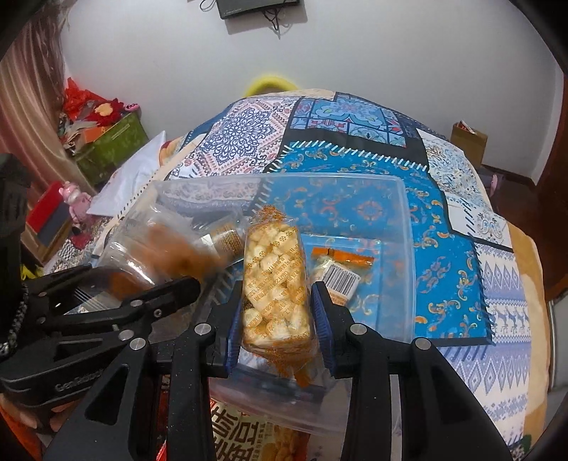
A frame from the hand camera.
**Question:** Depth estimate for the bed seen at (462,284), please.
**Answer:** About 14.3 centimetres.

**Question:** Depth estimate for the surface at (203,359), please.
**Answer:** About 6.5 centimetres.

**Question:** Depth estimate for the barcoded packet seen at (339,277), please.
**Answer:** About 15.4 centimetres.

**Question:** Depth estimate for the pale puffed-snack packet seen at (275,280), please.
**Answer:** About 10.7 centimetres.

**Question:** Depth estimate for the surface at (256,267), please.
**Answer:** About 11.4 centimetres.

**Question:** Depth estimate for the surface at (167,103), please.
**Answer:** About 113.5 centimetres.

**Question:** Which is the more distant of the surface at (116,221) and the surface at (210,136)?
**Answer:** The surface at (210,136).

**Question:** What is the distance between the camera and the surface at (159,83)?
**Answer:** About 100.9 centimetres.

